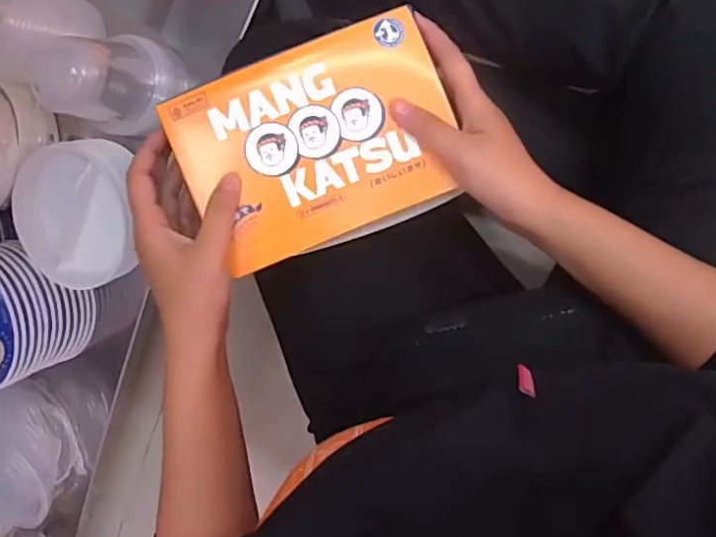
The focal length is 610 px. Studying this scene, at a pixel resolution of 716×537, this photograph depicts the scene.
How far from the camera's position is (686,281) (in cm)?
35.5

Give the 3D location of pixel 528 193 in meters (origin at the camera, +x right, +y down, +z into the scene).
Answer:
(0.103, -0.044, 0.358)

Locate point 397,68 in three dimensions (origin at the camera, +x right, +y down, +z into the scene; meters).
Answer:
(0.026, -0.125, 0.367)

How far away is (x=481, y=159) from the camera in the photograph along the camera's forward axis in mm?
360

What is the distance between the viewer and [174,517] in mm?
389

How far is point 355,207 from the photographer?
0.391m

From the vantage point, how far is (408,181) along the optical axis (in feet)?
1.278

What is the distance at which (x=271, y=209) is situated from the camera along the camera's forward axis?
15.16 inches

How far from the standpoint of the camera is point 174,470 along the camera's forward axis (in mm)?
384

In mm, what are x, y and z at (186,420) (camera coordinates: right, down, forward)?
(-110, 100, 377)

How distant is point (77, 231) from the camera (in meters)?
0.500

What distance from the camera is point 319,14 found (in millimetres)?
536
